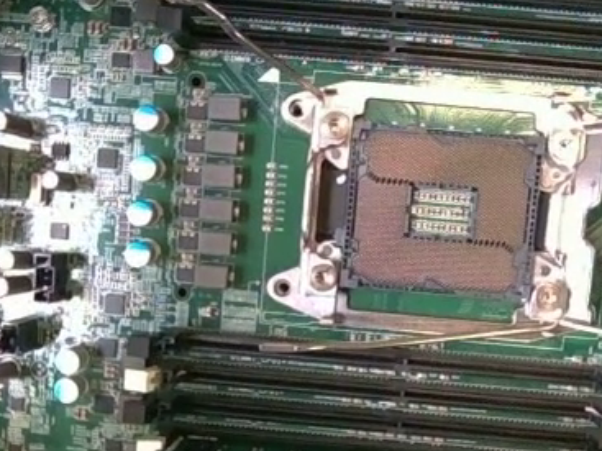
**Question:** The square processor socket at [442, 204] less wide than 9 cm? True or false?
**Answer:** true

